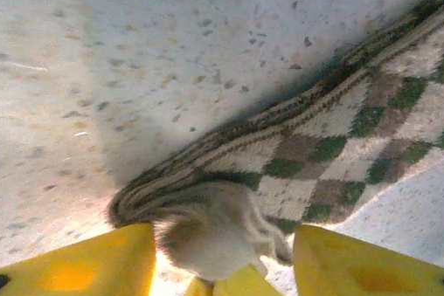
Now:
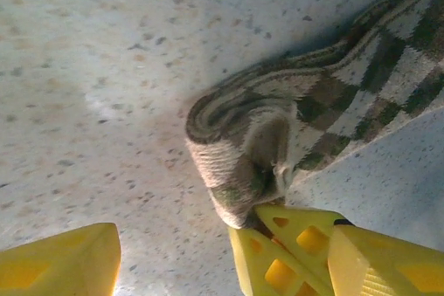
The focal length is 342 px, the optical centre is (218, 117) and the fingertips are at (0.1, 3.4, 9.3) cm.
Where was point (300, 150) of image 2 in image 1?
[296, 203]
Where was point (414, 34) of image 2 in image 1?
[438, 69]
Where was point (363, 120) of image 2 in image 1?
[376, 163]
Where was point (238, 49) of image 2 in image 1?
[206, 106]
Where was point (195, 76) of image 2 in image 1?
[155, 138]
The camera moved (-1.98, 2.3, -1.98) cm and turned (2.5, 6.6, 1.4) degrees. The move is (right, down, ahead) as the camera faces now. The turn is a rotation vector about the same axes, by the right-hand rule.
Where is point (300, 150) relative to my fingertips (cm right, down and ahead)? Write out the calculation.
Match in image 1: (296, 203)
Lens distortion: small
Without the rotation = (296, 203) rotated by (-2.5, -6.6, -1.4) degrees = (258, 216)
Disparity in y = 216 − 150 = 66 px
Pixels from centre = 216 − 117 = 99 px
Depth = (focal length × move down − pixels from centre × move ahead) ÷ disparity = (342 × 2.3 − 99 × (-1.98)) ÷ 66 = (786.6 − (-196.02)) ÷ 66 = 982.62 ÷ 66 = 14.9 cm
Right of the camera = (x − centre x) × depth ÷ focal length = (300 − 218) × 14.9 ÷ 342 = 3.6 cm
Down from the camera = (y − centre y) × depth ÷ focal length = (150 − 117) × 14.9 ÷ 342 = 1.4 cm
From the fingertips = (right, down, depth) − fingertips = (3.6, 1.4, 14.9) − (0.1, 3.4, 9.3) = (3.5, -2.0, 5.6) cm
If I closed now, would that point be between the fingertips? no
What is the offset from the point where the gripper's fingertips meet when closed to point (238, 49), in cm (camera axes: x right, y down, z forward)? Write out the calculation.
Match in image 1: (206, 106)
Lens distortion: small
Without the rotation = (206, 106) rotated by (-2.5, -6.6, -1.4) degrees = (166, 122)
Disparity in y = 122 − 49 = 73 px
Pixels from centre = 122 − 117 = 5 px
Depth = (focal length × move down − pixels from centre × move ahead) ÷ disparity = (342 × 2.3 − 5 × (-1.98)) ÷ 73 = (786.6 − (-9.9)) ÷ 73 = 796.5 ÷ 73 = 10.9 cm
Right of the camera = (x − centre x) × depth ÷ focal length = (238 − 218) × 10.9 ÷ 342 = 0.6 cm
Down from the camera = (y − centre y) × depth ÷ focal length = (49 − 117) × 10.9 ÷ 342 = -2.2 cm
From the fingertips = (right, down, depth) − fingertips = (0.6, -2.2, 10.9) − (0.1, 3.4, 9.3) = (0.5, -5.6, 1.6) cm
If I closed now, would that point be between the fingertips? no
